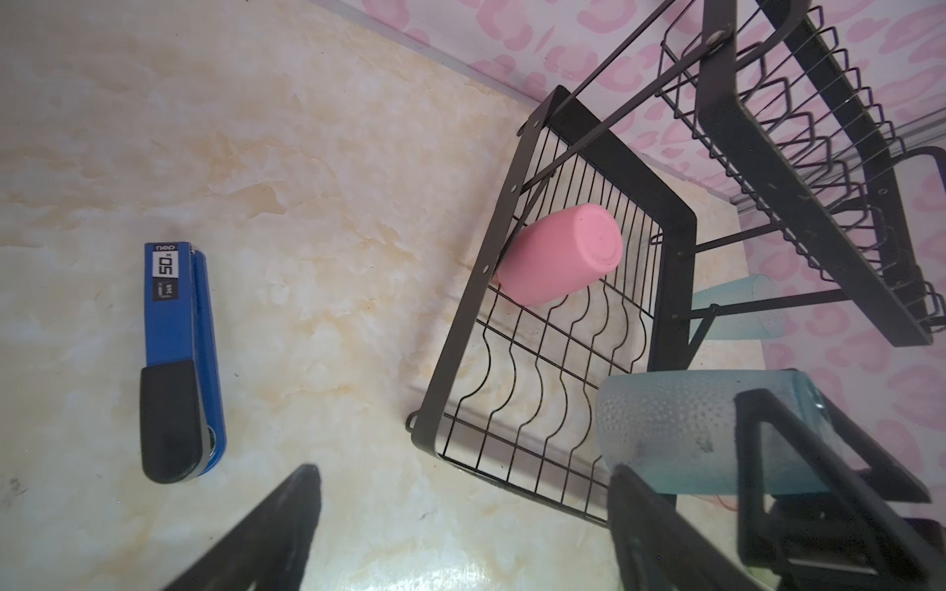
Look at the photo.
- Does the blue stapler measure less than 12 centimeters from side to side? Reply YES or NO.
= YES
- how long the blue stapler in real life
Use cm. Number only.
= 14.4
